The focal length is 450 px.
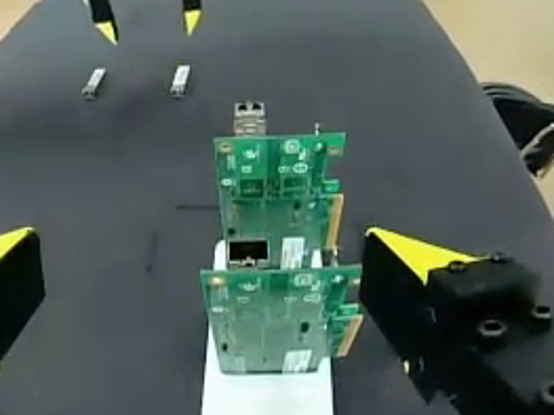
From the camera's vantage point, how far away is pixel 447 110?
1.487 feet

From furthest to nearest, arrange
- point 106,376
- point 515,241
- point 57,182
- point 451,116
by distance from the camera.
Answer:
point 451,116 > point 57,182 > point 515,241 > point 106,376

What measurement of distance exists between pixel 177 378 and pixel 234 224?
0.114 meters

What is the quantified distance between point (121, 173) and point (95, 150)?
0.046m

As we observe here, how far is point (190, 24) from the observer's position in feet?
1.535

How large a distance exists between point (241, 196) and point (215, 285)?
0.268 ft

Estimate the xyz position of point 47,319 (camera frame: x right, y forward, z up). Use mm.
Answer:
(-163, 295, -93)

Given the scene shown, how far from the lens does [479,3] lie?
7.250 feet

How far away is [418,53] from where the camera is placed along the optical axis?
528 millimetres

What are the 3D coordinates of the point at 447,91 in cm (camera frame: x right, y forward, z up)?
(19.9, 47.5, 12.2)

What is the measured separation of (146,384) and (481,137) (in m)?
0.376

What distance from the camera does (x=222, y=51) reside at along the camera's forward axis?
53.4 centimetres

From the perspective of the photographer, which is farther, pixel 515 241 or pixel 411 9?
pixel 411 9

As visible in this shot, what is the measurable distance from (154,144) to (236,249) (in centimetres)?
29.2

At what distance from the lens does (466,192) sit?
37.9 centimetres

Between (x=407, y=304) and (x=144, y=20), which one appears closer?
(x=407, y=304)

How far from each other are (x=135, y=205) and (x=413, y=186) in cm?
24.3

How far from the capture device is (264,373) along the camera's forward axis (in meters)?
0.253

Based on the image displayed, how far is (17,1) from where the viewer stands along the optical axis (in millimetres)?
2410

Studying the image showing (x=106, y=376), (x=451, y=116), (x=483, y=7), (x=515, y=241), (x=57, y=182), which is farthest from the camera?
(x=483, y=7)

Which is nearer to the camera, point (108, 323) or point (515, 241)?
point (108, 323)

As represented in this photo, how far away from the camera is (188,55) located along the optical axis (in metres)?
0.529

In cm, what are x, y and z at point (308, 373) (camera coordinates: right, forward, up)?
(2.3, 27.6, -11.0)
